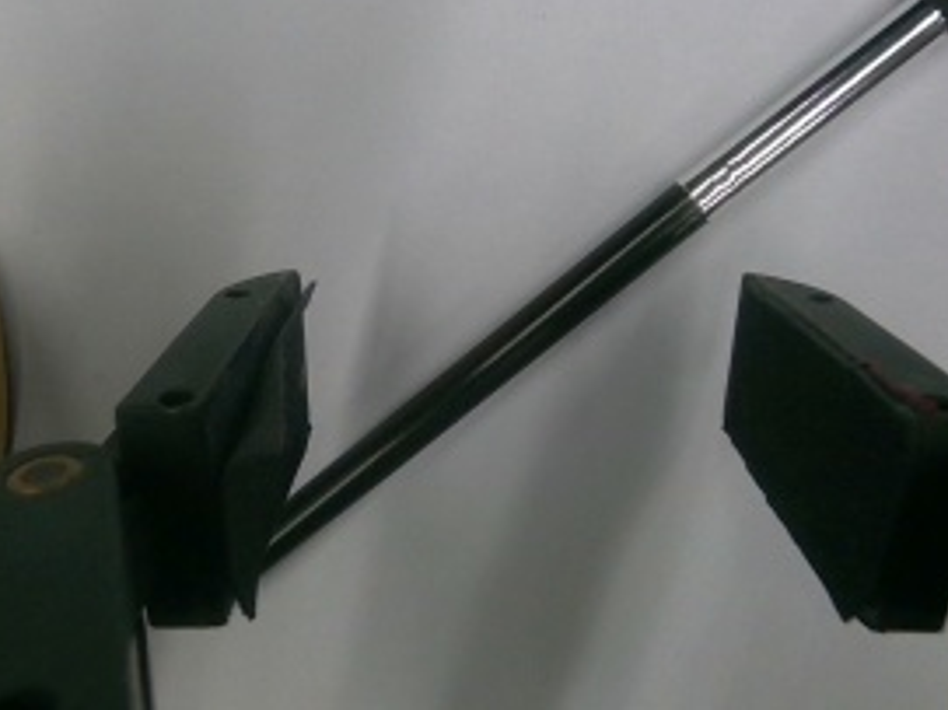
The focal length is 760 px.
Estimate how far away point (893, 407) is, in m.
0.065
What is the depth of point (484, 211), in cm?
11.6
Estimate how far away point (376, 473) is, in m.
0.121
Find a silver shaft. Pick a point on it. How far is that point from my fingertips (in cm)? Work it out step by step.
Where the fingertips would meet: at (513, 341), depth ≈ 11.4 cm
Silver shaft: at (914, 26), depth ≈ 10.6 cm
Forward = object depth - fingertip depth = 10.6 - 11.4 = -0.8 cm
Right of the fingertips ≈ 5.6 cm
Down from the fingertips ≈ -4.5 cm
Distance = √(forward² + right² + down²) = √((-0.8)² + 5.6² + (-4.5)²) = 7.2 cm
